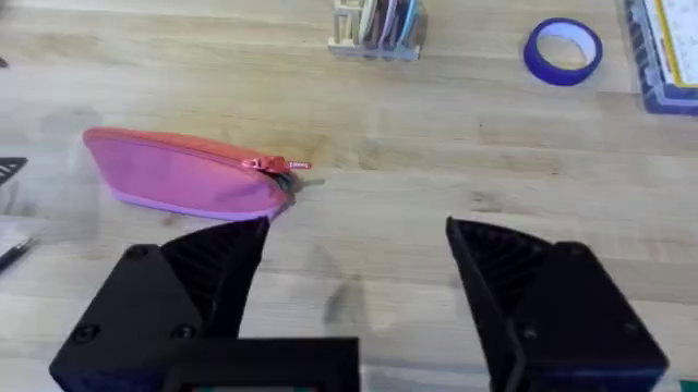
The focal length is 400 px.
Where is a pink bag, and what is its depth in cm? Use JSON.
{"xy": [172, 172], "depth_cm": 43.4}
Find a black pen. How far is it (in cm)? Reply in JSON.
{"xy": [11, 256], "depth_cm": 46.7}
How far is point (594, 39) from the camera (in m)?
0.537
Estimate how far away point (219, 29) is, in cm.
58.0
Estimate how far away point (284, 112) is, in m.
0.532
